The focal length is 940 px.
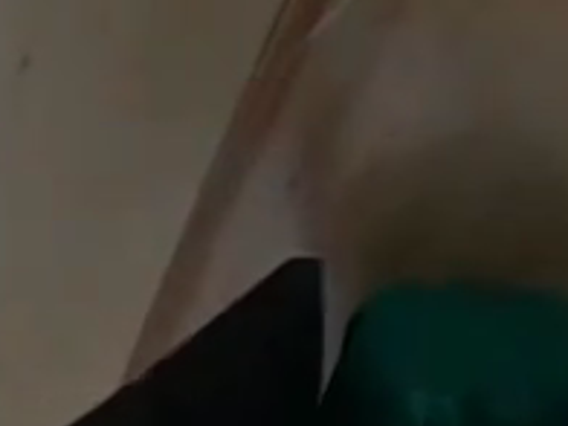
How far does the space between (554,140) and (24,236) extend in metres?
0.068

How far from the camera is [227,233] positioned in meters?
0.120

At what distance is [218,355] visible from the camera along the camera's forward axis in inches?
3.22

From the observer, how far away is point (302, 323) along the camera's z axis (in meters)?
0.090

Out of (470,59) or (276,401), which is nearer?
(276,401)

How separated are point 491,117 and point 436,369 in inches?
1.20

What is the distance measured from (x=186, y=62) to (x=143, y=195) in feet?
0.064

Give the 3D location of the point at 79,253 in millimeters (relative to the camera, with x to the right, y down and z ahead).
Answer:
(-26, 5, 125)

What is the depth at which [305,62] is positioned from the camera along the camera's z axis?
0.106 meters

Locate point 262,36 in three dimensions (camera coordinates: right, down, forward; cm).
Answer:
(-0.2, -2.0, 10.5)

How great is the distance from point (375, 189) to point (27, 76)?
0.141 feet

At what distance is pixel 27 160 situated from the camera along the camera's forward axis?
0.119 m

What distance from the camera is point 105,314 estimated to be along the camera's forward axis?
0.130m

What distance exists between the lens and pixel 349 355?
10.0 centimetres

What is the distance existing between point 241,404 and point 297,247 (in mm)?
49

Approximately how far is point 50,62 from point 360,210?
0.132ft

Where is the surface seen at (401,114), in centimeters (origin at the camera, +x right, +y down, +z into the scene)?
(1.4, -1.1, 10.7)

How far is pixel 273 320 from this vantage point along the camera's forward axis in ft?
0.293

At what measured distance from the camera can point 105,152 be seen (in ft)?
0.381
